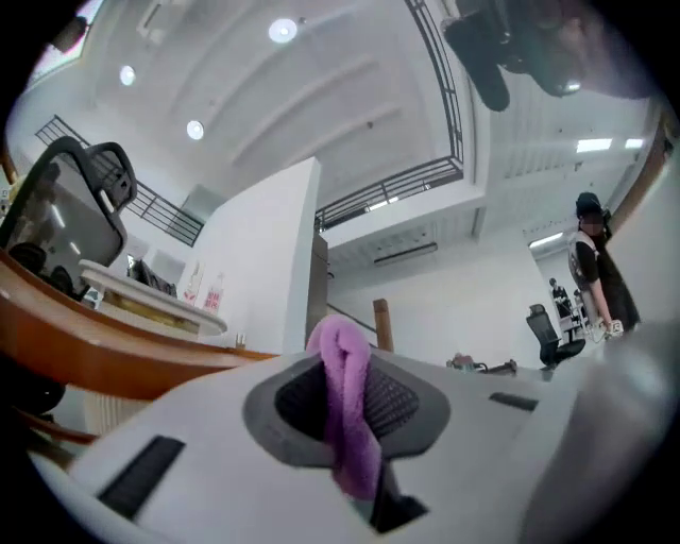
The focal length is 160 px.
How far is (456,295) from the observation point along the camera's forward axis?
2269 millimetres

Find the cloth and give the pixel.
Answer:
(346,410)

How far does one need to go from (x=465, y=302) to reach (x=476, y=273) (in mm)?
533

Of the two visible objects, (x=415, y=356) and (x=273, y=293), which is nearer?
(x=273, y=293)

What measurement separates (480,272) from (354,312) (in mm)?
2386

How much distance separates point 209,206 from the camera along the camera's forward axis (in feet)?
11.845

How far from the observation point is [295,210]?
2.593 ft

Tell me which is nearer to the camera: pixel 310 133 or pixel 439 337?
pixel 439 337

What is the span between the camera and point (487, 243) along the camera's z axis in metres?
2.237

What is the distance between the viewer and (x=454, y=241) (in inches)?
101.94

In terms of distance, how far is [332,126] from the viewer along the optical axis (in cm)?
319.5

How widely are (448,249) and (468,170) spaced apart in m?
1.436

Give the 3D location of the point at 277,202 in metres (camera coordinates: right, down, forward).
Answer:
(-0.408, -0.460, 0.969)

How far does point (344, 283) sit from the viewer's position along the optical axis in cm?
344.1

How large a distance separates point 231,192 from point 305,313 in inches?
206.77

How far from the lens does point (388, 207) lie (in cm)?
215.2

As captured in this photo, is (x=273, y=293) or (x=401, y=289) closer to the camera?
(x=273, y=293)

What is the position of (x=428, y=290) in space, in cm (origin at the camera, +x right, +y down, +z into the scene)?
(152.6, 32.0, 253.8)
